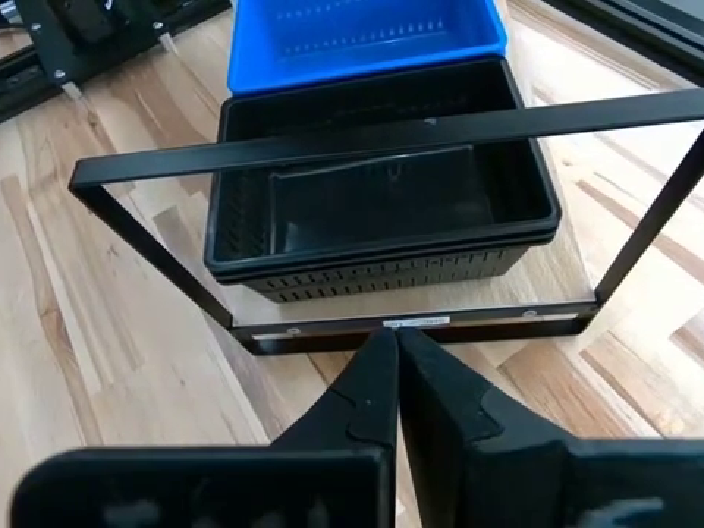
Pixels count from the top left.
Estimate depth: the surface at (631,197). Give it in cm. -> about 32.5 centimetres
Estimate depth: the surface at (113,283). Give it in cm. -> about 35.2 centimetres
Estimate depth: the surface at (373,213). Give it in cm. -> about 28.7 centimetres
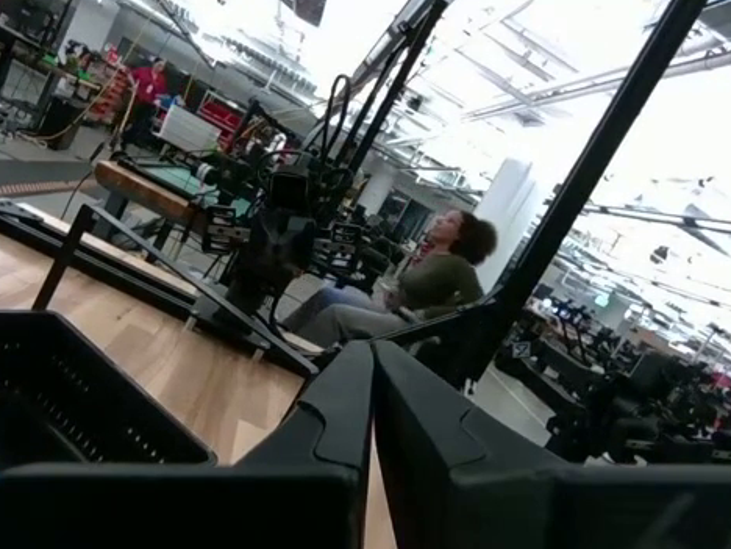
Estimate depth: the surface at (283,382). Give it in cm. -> about 69.7 centimetres
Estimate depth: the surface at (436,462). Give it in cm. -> about 6.4 centimetres
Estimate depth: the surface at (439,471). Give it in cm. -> about 6.3 centimetres
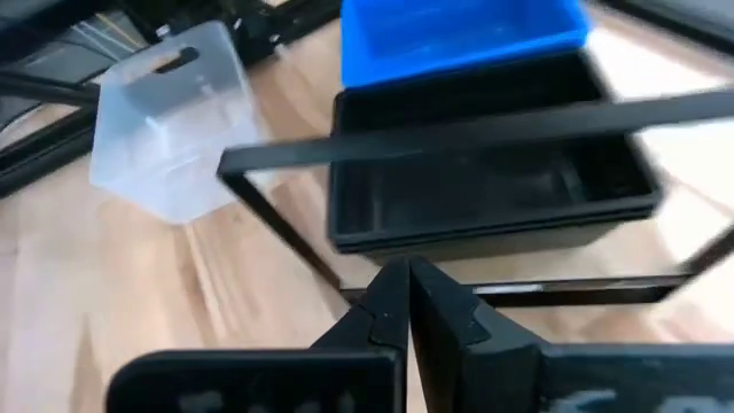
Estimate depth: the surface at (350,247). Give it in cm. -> about 18.7 centimetres
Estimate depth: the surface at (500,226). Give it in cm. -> about 17.3 centimetres
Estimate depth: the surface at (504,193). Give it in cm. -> about 25.3 centimetres
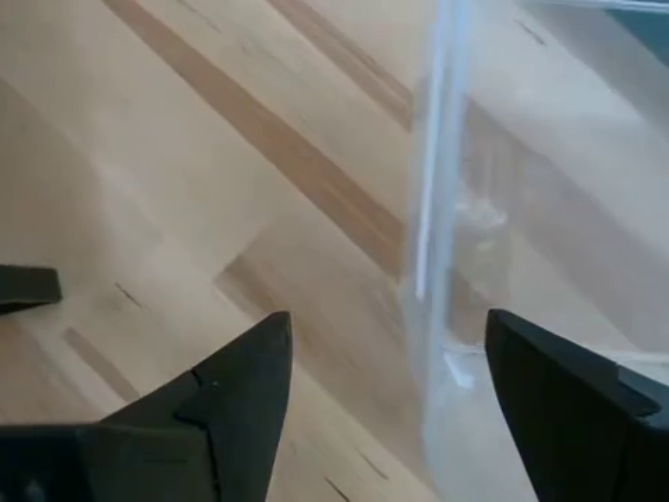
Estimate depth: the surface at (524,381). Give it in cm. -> about 8.5 centimetres
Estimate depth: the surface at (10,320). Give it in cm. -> about 15.1 centimetres
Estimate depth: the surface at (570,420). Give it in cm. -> about 7.1 centimetres
